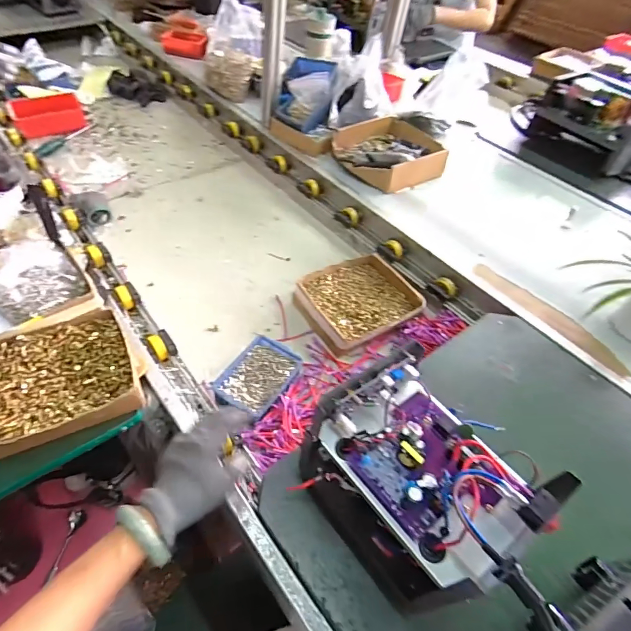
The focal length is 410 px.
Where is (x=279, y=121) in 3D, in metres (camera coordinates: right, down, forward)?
(-0.105, -0.538, 1.161)

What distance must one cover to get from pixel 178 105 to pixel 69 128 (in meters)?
0.360

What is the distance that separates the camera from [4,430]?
0.484 metres

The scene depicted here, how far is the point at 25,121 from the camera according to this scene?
1155 millimetres

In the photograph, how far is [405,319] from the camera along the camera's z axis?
0.826 metres

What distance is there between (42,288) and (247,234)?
0.497m

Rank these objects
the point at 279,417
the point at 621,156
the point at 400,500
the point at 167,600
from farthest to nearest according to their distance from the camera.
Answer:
the point at 621,156, the point at 167,600, the point at 279,417, the point at 400,500

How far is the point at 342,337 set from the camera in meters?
0.770

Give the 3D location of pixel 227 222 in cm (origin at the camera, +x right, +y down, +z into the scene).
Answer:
(-22.7, -23.5, 104.0)

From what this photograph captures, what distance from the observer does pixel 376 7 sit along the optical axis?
159.3cm

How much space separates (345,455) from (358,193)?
78.1 centimetres

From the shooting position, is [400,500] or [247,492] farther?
[247,492]

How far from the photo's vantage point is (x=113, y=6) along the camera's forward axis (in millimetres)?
1753

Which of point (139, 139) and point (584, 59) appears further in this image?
point (584, 59)

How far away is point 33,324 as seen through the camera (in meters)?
0.594

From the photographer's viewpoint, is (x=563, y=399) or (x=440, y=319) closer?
(x=563, y=399)

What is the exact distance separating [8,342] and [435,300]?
0.768 m

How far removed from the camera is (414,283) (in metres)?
0.902

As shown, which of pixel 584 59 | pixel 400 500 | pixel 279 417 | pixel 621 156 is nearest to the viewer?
pixel 400 500

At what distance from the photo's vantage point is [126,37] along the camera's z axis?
1.639 metres

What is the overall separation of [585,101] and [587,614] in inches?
50.21

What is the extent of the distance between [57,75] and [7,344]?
4.150 ft

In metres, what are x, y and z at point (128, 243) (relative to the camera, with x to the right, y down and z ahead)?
(-0.442, -0.170, 0.937)
